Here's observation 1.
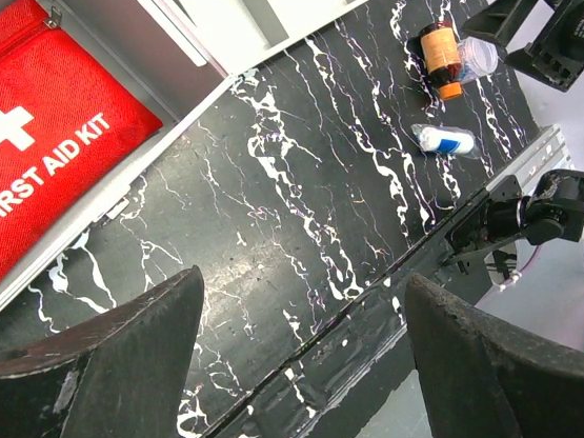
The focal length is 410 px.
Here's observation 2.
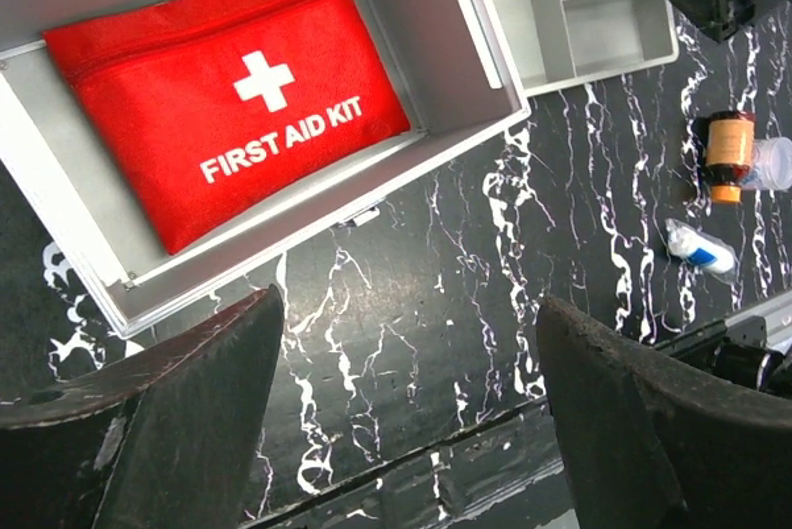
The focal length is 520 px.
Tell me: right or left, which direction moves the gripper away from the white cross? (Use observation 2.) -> right
